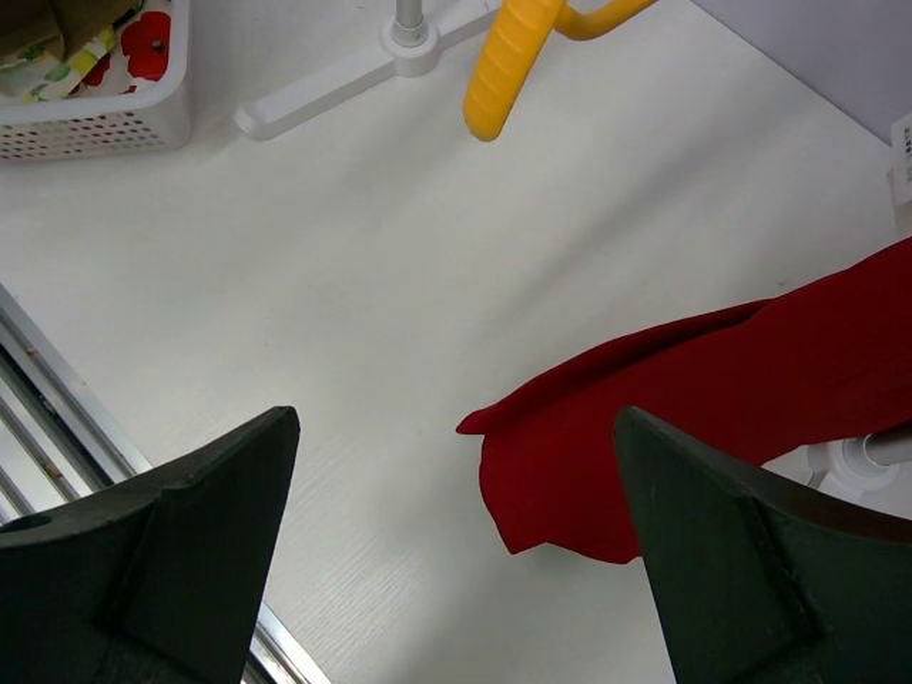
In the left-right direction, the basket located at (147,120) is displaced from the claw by 25.3cm to the left.
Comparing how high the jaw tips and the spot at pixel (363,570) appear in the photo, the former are higher.
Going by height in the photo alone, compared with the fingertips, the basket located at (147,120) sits higher.
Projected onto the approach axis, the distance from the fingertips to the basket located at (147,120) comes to 35.2cm.
